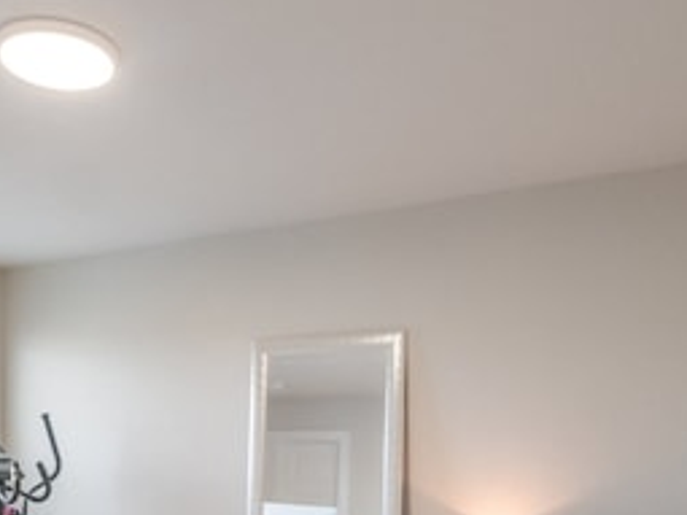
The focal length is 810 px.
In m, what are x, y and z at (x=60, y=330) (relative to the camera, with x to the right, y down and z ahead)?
(-1.69, 0.44, 4.69)

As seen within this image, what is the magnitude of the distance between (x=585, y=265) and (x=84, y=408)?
283 centimetres

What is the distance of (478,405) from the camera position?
3.56 metres

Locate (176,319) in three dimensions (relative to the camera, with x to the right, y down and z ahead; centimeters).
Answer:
(-92, 35, 435)

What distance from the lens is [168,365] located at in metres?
4.32

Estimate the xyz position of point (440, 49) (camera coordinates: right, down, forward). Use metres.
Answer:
(0.26, -0.57, 2.42)

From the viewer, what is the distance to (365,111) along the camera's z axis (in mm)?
2828

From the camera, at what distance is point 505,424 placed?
3493 mm

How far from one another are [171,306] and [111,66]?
2.15 m

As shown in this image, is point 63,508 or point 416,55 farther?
point 63,508

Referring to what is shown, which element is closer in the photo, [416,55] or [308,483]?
[416,55]

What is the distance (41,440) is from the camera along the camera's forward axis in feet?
15.2

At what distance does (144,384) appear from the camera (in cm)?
437

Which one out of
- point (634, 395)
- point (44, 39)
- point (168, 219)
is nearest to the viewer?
point (44, 39)

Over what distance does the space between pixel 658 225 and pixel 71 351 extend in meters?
3.19

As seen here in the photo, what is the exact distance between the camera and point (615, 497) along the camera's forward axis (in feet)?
10.6

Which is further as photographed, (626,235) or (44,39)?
(626,235)

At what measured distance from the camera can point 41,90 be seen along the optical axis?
2.61 metres

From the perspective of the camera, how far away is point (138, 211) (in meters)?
3.90

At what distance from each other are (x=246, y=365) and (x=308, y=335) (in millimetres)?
389

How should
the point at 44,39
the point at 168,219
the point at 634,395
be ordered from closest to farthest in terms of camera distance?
the point at 44,39 → the point at 634,395 → the point at 168,219

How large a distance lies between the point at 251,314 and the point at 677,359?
201 cm

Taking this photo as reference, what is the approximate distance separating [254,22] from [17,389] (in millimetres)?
3381
